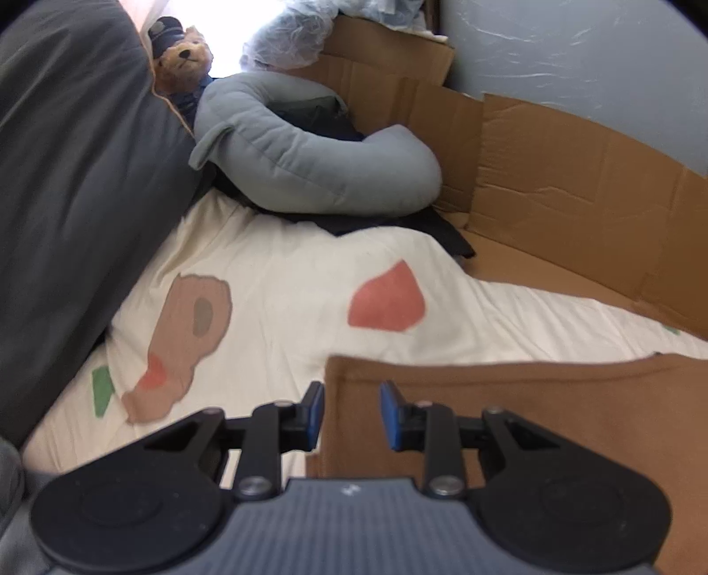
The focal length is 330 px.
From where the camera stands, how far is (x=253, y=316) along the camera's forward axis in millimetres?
248

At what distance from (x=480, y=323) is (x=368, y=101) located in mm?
322

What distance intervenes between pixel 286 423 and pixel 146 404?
0.652 feet

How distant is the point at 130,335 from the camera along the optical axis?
0.837ft

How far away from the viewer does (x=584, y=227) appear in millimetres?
339

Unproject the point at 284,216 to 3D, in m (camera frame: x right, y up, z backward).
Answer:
(-0.065, 0.100, -0.324)

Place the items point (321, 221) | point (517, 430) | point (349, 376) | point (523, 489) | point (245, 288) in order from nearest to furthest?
point (523, 489) < point (517, 430) < point (349, 376) < point (245, 288) < point (321, 221)

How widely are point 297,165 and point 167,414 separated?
22.9 cm

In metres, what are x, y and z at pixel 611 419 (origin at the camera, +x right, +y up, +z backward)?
(0.218, -0.087, -0.198)

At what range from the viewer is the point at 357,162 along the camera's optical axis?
0.273 metres

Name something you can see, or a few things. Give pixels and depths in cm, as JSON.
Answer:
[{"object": "bedsheet", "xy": [288, 274], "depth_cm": 26.0}]

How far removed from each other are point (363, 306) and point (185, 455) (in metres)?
0.195

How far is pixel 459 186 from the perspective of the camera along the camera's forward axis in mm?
422

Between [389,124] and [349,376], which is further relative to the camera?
[389,124]

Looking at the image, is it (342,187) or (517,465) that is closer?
(517,465)

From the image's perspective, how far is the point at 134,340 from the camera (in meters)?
0.254

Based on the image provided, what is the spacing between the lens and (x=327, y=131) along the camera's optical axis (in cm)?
31.6

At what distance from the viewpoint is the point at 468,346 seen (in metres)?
0.263
